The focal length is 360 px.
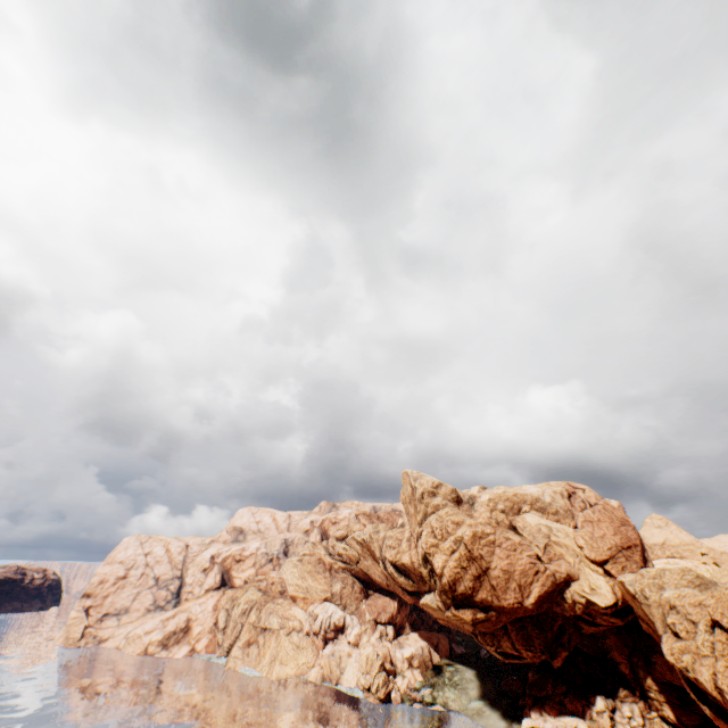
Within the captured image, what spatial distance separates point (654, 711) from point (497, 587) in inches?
1436

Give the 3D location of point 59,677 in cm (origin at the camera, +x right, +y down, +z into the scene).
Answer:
(-6479, 6672, 7750)

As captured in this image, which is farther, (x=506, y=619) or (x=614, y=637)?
(x=614, y=637)

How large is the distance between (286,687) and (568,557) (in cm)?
6521

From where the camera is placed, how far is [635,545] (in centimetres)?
6656

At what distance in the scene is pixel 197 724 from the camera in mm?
61656

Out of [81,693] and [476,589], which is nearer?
[476,589]

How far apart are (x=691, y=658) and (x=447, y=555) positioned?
32365 mm

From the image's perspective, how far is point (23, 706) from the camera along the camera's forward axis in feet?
211

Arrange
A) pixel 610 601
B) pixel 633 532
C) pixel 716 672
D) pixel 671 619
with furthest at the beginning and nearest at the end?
pixel 633 532, pixel 610 601, pixel 671 619, pixel 716 672

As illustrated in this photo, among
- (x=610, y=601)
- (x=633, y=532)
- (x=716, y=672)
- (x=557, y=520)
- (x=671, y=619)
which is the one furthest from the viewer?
(x=557, y=520)

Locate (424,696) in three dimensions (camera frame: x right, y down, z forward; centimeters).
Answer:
(1257, 6873, 7519)

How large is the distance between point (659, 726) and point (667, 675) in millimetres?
7783

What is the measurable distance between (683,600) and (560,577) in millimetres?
18720

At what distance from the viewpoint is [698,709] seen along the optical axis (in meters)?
60.0

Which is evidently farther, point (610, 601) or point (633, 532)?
point (633, 532)

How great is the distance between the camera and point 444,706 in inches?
2872

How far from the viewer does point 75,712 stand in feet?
208

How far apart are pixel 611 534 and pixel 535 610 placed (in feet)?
69.8

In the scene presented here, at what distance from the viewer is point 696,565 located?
70.2 m

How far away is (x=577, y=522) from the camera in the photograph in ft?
237

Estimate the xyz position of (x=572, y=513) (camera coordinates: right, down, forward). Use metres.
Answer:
(43.80, 31.39, 76.38)

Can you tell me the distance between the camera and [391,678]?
7738cm
